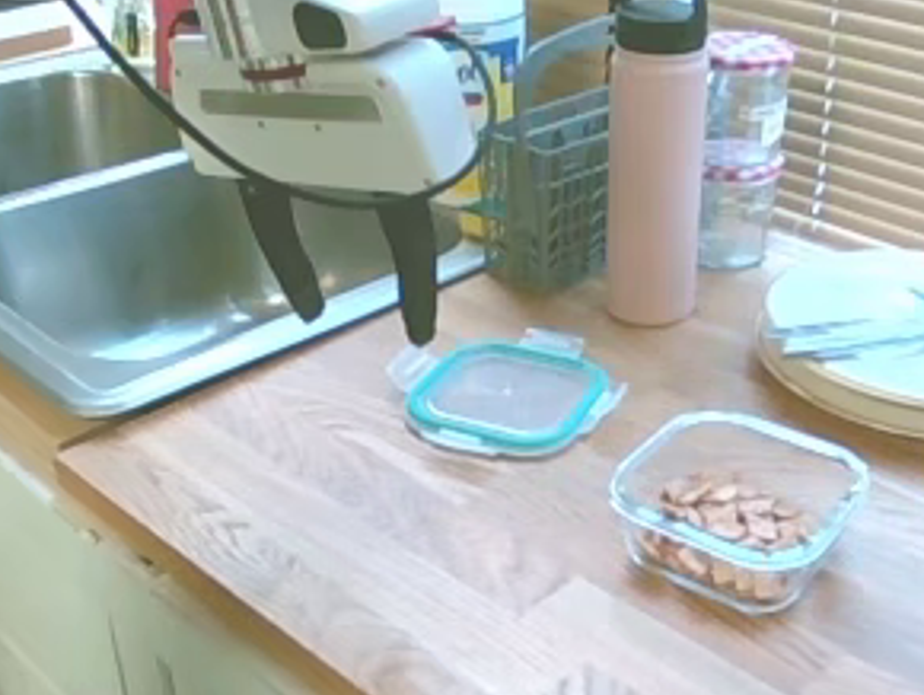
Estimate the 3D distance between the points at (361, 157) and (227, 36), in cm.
9.1
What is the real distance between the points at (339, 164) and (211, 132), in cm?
10.2
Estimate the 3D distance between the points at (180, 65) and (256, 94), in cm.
5.8
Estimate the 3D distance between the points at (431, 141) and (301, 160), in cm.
10.2
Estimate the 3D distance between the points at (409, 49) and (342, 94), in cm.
5.2
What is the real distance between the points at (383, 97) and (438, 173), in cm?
4.7
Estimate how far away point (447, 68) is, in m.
0.642
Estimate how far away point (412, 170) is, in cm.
65.2
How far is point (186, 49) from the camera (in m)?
0.711
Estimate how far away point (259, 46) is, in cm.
64.0
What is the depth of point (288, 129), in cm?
69.3
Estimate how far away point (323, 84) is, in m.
0.663
